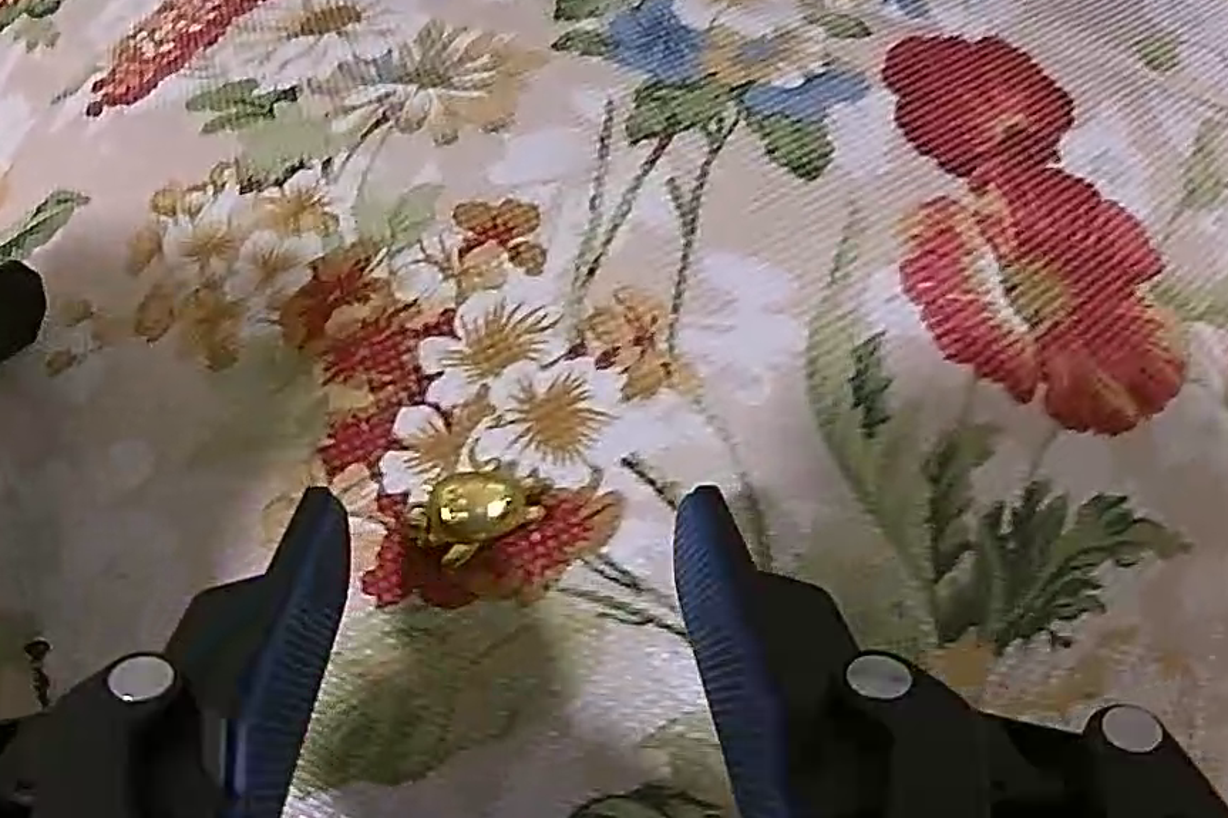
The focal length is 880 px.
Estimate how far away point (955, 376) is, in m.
0.14
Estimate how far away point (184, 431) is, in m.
0.16
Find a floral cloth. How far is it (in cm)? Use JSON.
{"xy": [1191, 354], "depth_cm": 13.1}
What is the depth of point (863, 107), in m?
0.18
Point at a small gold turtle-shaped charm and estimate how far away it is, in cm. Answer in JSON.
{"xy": [471, 508], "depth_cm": 13.5}
